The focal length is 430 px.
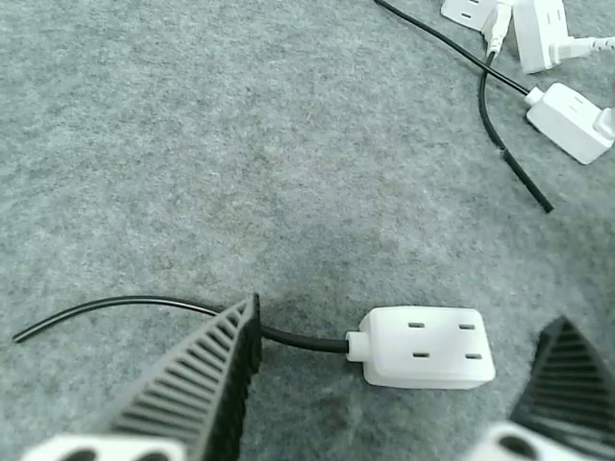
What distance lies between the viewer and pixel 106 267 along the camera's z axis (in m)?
0.181

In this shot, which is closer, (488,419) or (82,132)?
(488,419)

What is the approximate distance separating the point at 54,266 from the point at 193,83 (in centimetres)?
12.5

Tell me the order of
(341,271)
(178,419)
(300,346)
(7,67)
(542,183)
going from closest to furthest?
(178,419) < (300,346) < (341,271) < (7,67) < (542,183)

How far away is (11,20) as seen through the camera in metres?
0.243

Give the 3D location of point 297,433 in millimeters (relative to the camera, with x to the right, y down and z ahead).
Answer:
(-3, 76, 163)

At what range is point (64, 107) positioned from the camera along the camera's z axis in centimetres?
21.9

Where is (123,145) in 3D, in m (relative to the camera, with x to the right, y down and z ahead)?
(-0.089, -0.042, 0.213)

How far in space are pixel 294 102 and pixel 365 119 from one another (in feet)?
0.141

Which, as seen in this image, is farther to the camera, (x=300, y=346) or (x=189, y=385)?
(x=300, y=346)

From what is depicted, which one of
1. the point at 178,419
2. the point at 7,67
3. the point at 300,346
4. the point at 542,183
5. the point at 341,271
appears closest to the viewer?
the point at 178,419

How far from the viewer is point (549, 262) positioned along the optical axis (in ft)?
0.741

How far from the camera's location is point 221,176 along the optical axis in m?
0.215

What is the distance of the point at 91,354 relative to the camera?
0.163 m

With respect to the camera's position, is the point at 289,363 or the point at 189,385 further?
the point at 289,363

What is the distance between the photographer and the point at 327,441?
163 mm

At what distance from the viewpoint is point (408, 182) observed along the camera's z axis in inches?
9.28

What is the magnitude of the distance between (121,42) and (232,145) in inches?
3.76

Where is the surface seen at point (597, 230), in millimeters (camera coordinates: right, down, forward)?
(164, -1, 244)

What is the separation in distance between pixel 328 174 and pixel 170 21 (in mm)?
142

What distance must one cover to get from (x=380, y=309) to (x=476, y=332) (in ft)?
0.131

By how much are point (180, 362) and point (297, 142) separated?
165mm

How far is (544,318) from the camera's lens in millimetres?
209
